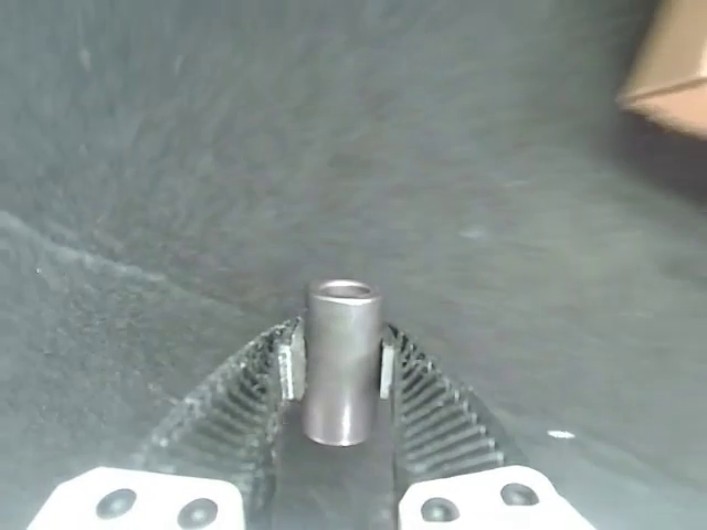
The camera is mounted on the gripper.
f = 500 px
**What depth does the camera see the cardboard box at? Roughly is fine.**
About 132mm.

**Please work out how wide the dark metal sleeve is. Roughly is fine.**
Probably around 17mm.

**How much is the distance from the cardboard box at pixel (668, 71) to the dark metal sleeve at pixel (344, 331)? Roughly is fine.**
109mm

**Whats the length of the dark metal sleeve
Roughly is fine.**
Around 41mm, longest side.

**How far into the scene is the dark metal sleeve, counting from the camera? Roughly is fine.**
Estimated at 117mm.

